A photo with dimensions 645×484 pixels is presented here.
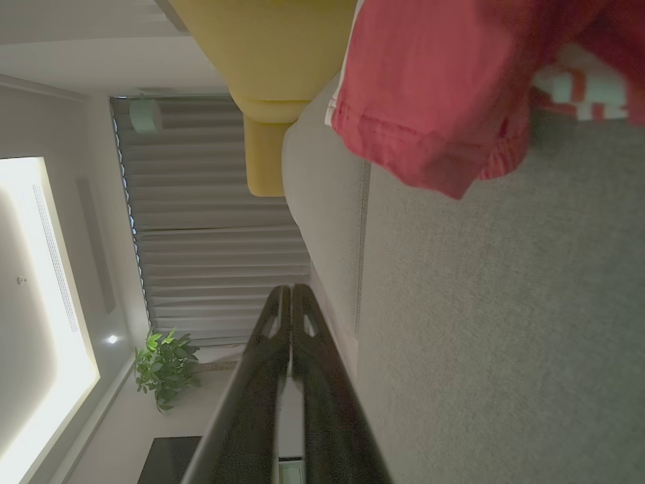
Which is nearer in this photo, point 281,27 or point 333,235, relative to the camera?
point 281,27

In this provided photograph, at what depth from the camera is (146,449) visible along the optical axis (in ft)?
8.62

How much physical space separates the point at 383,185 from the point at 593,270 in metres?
0.23

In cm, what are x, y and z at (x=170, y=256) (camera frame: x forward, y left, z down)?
(381.2, 182.7, 16.9)

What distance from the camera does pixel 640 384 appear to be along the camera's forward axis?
11.0 centimetres

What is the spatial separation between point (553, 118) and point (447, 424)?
0.18 m

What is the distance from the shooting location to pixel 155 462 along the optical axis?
2.43 meters

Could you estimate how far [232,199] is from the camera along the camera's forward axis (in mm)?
3765

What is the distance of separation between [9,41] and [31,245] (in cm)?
152.1

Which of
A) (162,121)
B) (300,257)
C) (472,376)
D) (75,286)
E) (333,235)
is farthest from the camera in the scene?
(300,257)

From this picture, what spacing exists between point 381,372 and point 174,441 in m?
3.12

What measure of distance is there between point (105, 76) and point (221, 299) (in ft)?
8.52

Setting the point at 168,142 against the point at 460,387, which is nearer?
the point at 460,387

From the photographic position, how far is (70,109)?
2992 millimetres

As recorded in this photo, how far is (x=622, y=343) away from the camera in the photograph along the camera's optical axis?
117mm

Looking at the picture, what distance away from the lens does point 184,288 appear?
3.94m

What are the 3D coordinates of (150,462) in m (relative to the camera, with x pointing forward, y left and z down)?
(2.432, 1.407, 1.818)

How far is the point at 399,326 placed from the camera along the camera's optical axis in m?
0.28

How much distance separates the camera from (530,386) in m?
0.15

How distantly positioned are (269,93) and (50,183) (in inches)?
101.41

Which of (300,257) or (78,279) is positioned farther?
(300,257)

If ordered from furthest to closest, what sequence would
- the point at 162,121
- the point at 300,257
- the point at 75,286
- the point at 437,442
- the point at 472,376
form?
1. the point at 300,257
2. the point at 162,121
3. the point at 75,286
4. the point at 437,442
5. the point at 472,376

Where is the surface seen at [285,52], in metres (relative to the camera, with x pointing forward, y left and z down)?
(0.709, 0.077, -0.391)
